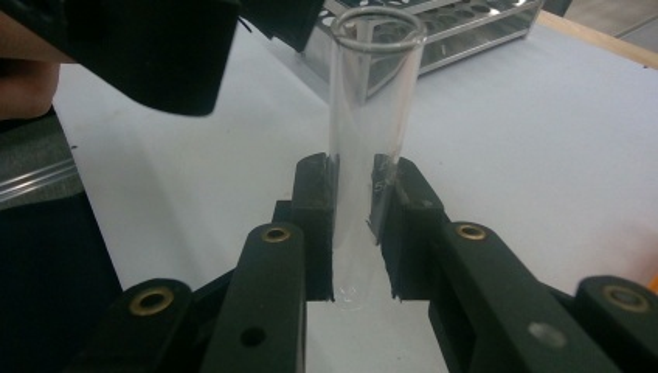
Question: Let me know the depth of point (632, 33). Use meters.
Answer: 2.035 meters.

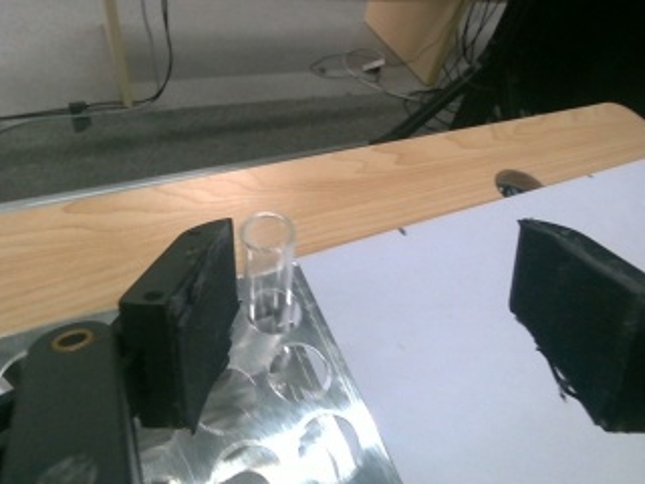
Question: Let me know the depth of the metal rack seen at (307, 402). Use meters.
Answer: 0.131 meters.

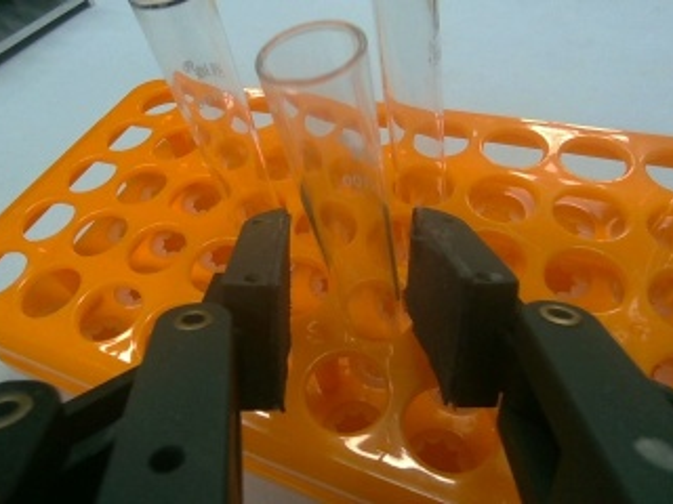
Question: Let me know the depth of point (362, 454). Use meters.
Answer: 0.091 meters.

